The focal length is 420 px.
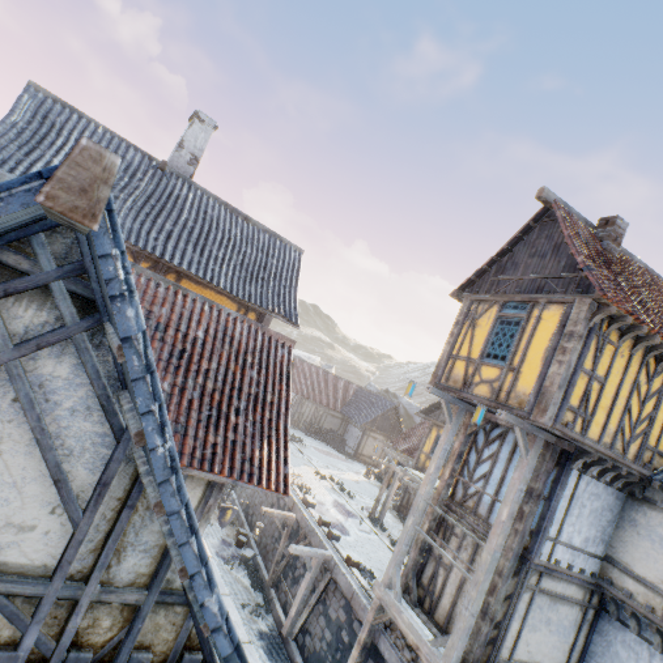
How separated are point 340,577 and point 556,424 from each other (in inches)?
368

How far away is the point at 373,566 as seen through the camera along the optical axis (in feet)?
54.4

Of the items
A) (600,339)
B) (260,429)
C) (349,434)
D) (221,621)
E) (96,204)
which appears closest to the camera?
(96,204)

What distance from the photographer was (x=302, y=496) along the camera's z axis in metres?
20.2

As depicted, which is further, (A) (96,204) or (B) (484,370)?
(B) (484,370)

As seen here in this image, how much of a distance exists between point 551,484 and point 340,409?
30686 millimetres

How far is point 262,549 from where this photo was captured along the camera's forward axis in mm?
19629

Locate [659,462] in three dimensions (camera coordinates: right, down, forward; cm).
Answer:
(809, 321, 1124)

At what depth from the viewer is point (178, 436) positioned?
767 centimetres

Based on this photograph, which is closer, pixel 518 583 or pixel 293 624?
pixel 518 583

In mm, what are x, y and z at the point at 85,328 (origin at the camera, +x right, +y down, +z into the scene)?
(-1496, -19, 2426)

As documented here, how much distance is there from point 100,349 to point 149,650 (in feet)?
7.37

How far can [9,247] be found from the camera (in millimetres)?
2184

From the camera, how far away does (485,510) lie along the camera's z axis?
39.7 feet

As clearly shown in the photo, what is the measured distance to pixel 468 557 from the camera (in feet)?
39.2

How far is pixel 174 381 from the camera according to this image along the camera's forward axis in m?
8.21

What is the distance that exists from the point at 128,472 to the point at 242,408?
6.41 meters

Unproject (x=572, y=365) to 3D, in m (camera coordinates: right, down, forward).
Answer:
(5.29, 0.72, 9.79)

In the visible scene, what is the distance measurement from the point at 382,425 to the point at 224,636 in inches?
1447

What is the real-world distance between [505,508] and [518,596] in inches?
80.1

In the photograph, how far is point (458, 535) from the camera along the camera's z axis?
12.5 meters

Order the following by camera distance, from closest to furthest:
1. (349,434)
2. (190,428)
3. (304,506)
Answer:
(190,428) < (304,506) < (349,434)

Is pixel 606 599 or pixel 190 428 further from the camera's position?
pixel 606 599
